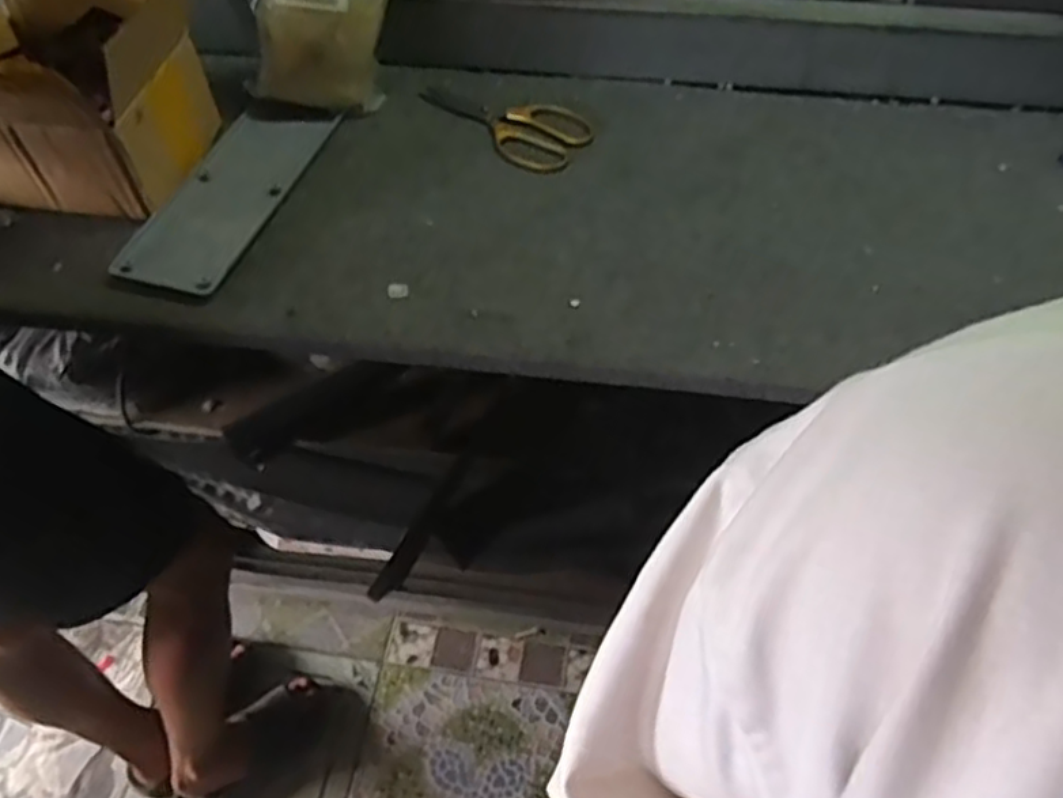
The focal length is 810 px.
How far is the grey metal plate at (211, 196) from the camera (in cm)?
78.8
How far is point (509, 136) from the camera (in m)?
0.86
